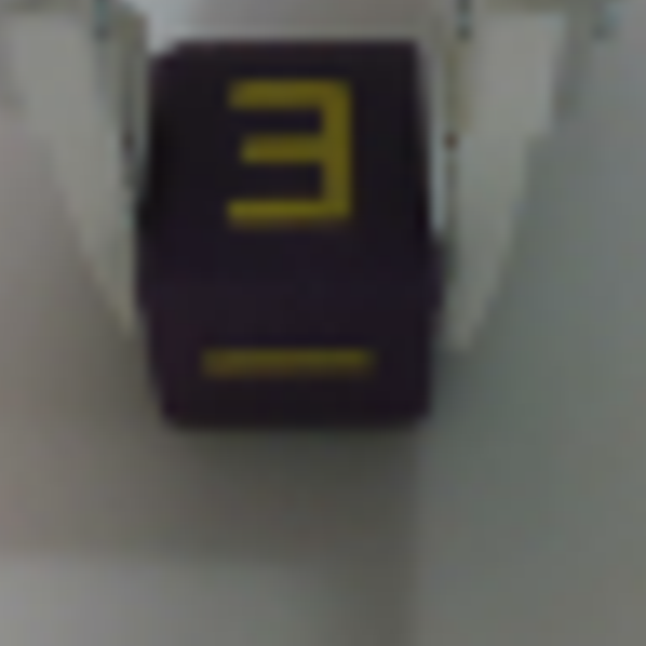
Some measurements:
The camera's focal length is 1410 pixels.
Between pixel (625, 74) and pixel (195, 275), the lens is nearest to pixel (195, 275).
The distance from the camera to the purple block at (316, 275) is 0.167 m.
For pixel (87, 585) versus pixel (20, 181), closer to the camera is pixel (87, 585).
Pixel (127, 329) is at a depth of 0.183 m.
